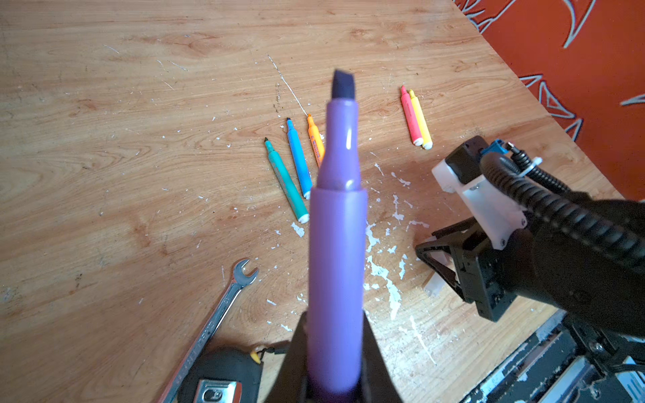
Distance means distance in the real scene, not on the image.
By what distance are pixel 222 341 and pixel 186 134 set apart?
236mm

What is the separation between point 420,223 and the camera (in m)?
0.323

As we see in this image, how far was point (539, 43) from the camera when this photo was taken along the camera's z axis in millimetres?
556

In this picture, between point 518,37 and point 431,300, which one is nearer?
point 431,300

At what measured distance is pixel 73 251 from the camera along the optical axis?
0.222 metres

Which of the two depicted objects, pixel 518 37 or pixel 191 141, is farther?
pixel 518 37

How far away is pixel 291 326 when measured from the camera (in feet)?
0.781

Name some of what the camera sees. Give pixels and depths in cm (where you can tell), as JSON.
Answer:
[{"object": "silver wrench", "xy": [223, 306], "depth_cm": 22.9}, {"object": "purple pen", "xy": [337, 244]}, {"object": "black tape measure", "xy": [220, 380], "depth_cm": 18.4}]

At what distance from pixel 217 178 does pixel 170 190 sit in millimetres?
52

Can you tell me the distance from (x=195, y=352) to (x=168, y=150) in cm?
21.5

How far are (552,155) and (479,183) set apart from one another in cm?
39.9

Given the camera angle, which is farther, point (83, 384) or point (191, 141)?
point (191, 141)

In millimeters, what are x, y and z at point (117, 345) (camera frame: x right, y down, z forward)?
(-189, 127, 203)

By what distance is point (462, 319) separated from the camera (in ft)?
0.921

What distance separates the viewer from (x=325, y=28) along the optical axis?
0.453m

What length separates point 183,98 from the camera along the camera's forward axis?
1.043ft

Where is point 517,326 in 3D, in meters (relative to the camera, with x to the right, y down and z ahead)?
(0.244, 0.161, 0.293)

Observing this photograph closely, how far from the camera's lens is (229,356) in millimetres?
192
